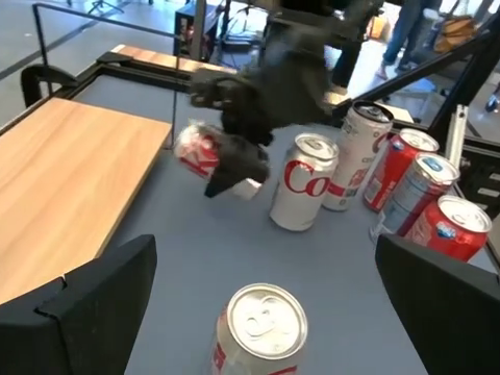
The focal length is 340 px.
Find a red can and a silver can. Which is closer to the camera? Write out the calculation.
Red can: pixel (451, 228), depth ≈ 34.7 cm
Silver can: pixel (260, 323), depth ≈ 22.0 cm
Compare the depths: 22.0 < 34.7
Answer: silver can
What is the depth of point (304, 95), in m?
0.302
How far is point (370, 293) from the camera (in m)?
0.407
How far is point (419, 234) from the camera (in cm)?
37.8
